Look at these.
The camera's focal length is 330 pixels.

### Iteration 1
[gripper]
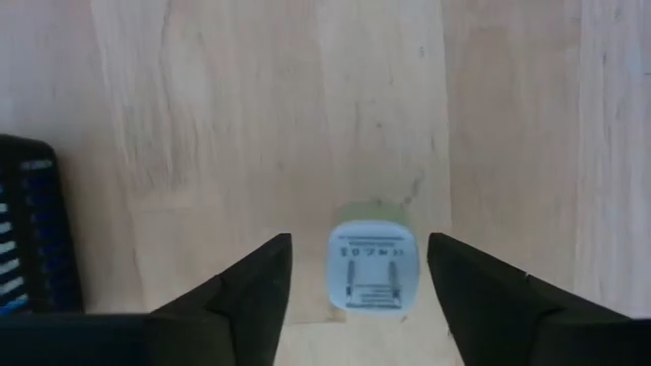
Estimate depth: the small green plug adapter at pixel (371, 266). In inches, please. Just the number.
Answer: 4.0
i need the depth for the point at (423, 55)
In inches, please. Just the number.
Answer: 4.8
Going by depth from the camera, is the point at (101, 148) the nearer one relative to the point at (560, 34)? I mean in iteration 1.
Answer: No

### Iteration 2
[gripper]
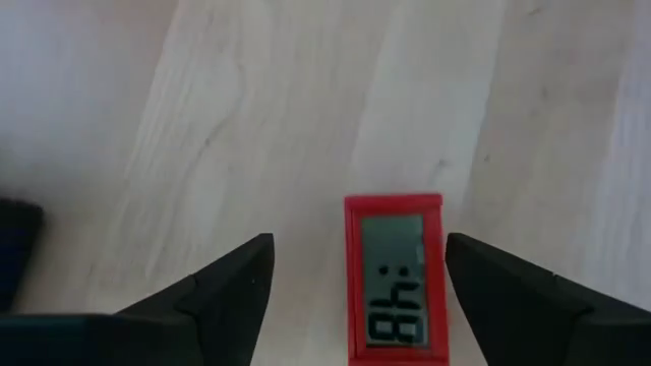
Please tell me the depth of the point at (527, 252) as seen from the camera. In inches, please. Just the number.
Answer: 4.9

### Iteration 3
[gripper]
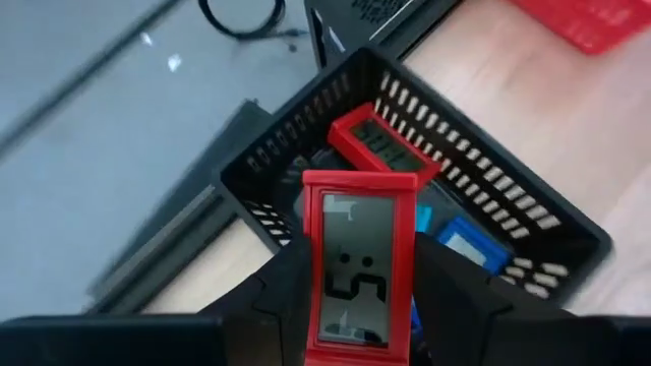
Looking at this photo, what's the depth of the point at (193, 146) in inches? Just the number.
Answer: 45.8
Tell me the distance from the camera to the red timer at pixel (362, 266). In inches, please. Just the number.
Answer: 3.8

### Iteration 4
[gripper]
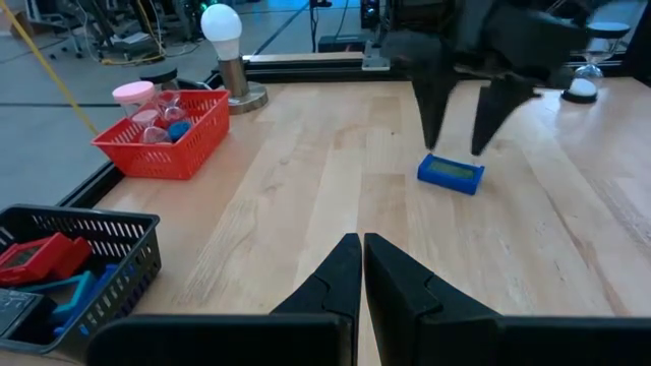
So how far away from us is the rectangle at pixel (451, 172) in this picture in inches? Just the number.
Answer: 14.0
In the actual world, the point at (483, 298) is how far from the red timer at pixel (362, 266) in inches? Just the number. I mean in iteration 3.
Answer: 1.5
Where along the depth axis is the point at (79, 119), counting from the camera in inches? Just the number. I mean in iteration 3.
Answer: 48.2
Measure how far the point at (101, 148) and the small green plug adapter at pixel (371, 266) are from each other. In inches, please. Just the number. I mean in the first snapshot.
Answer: 5.0
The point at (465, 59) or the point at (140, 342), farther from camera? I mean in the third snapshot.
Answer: point at (465, 59)
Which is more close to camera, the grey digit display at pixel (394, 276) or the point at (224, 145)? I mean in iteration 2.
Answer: grey digit display at pixel (394, 276)
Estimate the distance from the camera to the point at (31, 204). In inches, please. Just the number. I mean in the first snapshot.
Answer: 5.1
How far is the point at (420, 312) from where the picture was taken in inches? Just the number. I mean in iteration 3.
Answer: 3.6
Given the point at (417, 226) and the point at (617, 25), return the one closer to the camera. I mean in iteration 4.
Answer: point at (417, 226)
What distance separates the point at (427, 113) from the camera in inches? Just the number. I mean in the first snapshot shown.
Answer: 4.9
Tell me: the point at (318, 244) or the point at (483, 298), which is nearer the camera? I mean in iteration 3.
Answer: point at (483, 298)
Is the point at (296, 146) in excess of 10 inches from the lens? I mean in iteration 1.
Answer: No
